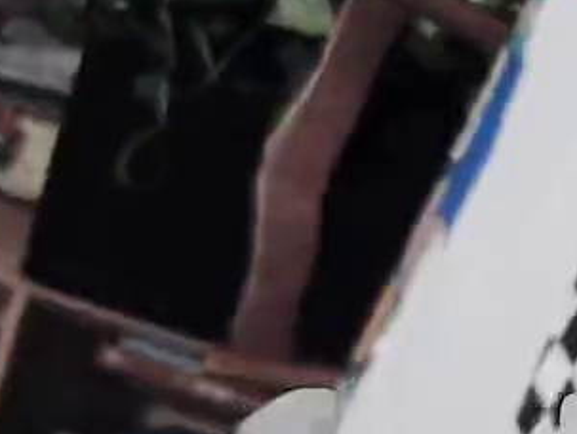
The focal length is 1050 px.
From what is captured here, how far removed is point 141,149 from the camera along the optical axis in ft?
3.96

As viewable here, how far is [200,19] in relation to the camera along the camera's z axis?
3.727ft

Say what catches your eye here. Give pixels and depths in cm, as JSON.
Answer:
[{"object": "wooden chair", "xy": [313, 162], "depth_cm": 91.8}]

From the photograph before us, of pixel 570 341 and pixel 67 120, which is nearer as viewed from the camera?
pixel 570 341

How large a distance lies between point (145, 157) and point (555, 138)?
76.3 cm

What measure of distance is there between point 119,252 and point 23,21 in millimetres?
571

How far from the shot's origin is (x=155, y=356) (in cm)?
144.1

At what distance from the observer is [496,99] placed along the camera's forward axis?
2.059 feet

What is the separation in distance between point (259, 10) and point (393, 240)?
0.960ft

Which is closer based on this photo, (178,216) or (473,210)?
(473,210)

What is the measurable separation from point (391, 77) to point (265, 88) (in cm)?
20.7

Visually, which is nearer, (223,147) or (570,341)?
(570,341)

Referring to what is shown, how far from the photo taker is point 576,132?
1.603 feet

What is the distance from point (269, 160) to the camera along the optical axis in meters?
0.91

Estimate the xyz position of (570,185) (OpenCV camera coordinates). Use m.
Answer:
(0.131, -0.015, 0.475)

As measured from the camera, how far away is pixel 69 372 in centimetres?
168.9

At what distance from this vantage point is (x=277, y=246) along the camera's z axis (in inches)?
35.98

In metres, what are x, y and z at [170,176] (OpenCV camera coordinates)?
(-0.141, -0.048, 1.227)
